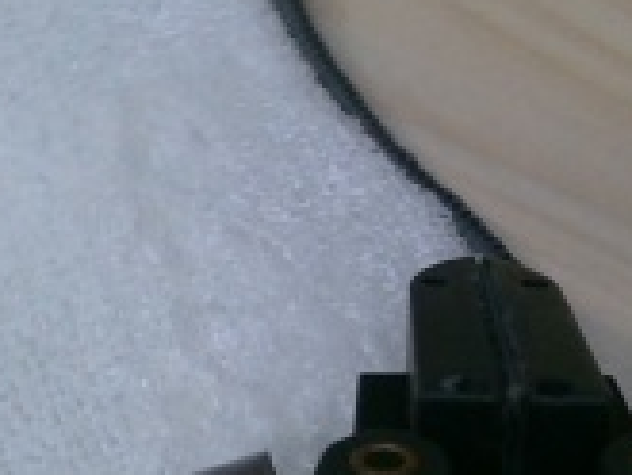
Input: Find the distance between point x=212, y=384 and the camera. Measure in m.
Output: 0.109 m
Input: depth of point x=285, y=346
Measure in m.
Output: 0.112 m
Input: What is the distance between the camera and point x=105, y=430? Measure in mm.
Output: 107 mm
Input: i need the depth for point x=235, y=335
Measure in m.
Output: 0.113 m
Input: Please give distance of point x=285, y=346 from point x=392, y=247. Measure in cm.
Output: 2.2 cm
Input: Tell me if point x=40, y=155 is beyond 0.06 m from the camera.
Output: yes
